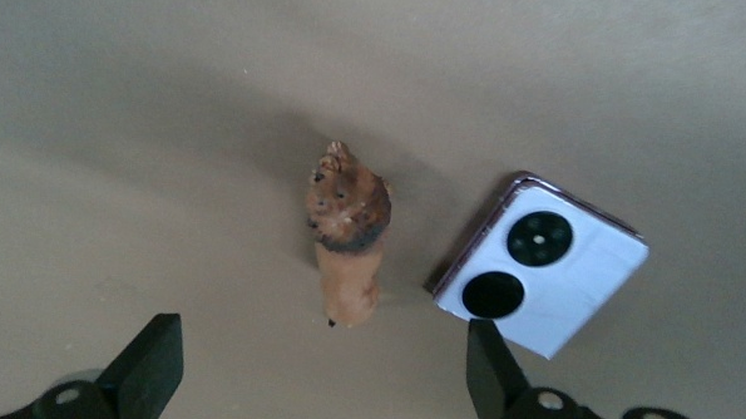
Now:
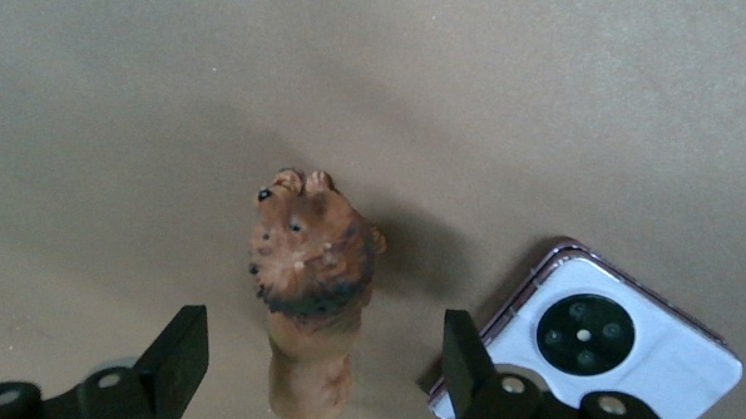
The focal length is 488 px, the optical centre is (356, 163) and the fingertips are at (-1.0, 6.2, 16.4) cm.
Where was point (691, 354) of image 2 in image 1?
[614, 244]
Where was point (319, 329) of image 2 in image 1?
[358, 258]
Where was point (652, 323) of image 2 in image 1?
[586, 225]
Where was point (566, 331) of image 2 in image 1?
[526, 238]
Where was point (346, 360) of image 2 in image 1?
[374, 276]
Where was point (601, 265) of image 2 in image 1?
[549, 190]
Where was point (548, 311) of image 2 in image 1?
[513, 226]
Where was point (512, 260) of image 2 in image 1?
[485, 190]
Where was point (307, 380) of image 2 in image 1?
[351, 293]
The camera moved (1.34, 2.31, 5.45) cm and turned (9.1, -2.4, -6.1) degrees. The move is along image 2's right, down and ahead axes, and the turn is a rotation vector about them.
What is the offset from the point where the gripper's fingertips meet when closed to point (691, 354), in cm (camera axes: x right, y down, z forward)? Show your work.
Match in image 1: (614, 244)
Lens distortion: small
With the camera's turn undone = (614, 244) rotated by (-9.1, 2.4, 6.1) degrees = (638, 360)
Disparity in x = 638 − 691 = -53 px
Pixels from centre = 638 − 356 = 282 px
Depth = (focal length × move right − pixels from centre × move ahead) ÷ disparity = (488 × 1.34 − 282 × 5.45) ÷ (-53) = (653.92 − 1536.9) ÷ (-53) = -882.98 ÷ (-53) = 16.7 cm
Right of the camera ≈ 11.6 cm
Down from the camera ≈ 6.6 cm
Offset = (right, down, depth) − fingertips = (11.6, 6.6, 16.7) − (-1.0, 6.2, 16.4) = (12.6, 0.4, 0.3) cm
Between the fingers? no
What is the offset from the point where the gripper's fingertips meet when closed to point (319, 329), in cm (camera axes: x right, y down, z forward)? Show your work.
Match in image 1: (358, 258)
Lens distortion: small
With the camera's turn undone = (358, 258) rotated by (-9.1, 2.4, 6.1) degrees = (364, 342)
Disparity in x = 364 − 319 = 45 px
Pixels from centre = 364 − 356 = 8 px
Depth = (focal length × move right − pixels from centre × move ahead) ÷ disparity = (488 × 1.34 − 8 × 5.45) ÷ 45 = (653.92 − 43.6) ÷ 45 = 610.32 ÷ 45 = 13.6 cm
Right of the camera = (x − centre x) × depth ÷ focal length = (319 − 356) × 13.6 ÷ 488 = -1.0 cm
Down from the camera = (y − centre y) × depth ÷ focal length = (329 − 163) × 13.6 ÷ 488 = 4.6 cm
Offset = (right, down, depth) − fingertips = (-1.0, 4.6, 13.6) − (-1.0, 6.2, 16.4) = (0.0, -1.6, -2.8) cm
Between the fingers? no
